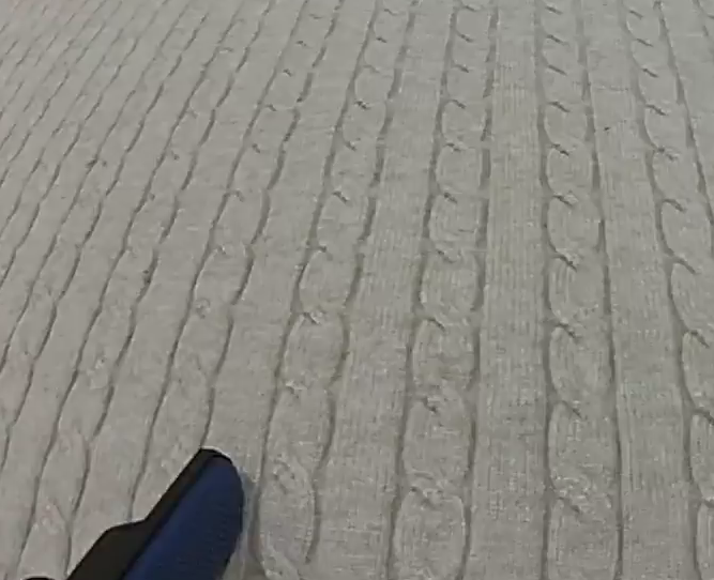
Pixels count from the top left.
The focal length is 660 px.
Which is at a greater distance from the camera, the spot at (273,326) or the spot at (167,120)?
The spot at (167,120)
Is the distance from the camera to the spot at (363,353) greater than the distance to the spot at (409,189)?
No
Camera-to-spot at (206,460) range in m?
0.110 metres
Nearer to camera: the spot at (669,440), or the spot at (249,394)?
The spot at (669,440)
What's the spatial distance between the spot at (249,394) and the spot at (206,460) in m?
0.022 metres
